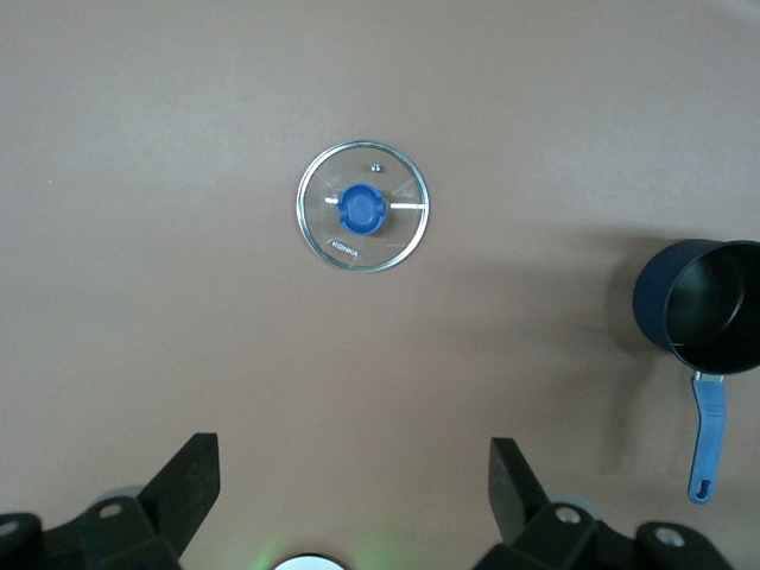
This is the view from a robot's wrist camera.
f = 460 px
### If we only count the gripper's forward direction, how far is the lid from the fingertips?
Options: 40 cm | 172 cm | 83 cm | 20 cm
40 cm

### Homework: in the wrist camera image, how far above or below the gripper axis is the lid?
Options: 11 cm down | 11 cm up
11 cm up

